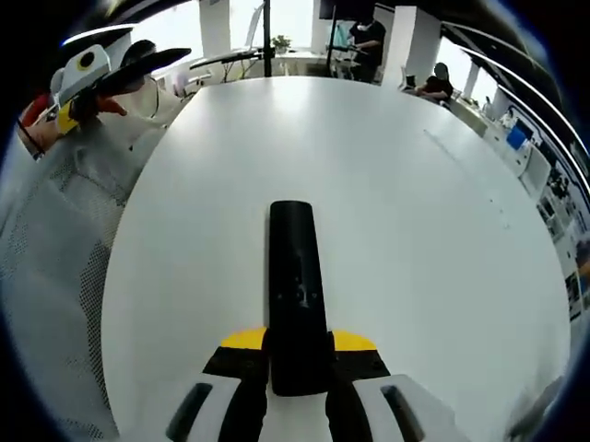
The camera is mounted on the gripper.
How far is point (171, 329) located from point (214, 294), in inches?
Around 1.9 in.
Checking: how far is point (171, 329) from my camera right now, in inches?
Around 4.6 in.
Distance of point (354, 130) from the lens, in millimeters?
Around 290 mm.
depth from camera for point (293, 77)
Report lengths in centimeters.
Around 52.9 cm.
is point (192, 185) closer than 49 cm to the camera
Yes.
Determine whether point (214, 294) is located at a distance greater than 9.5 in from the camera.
No.
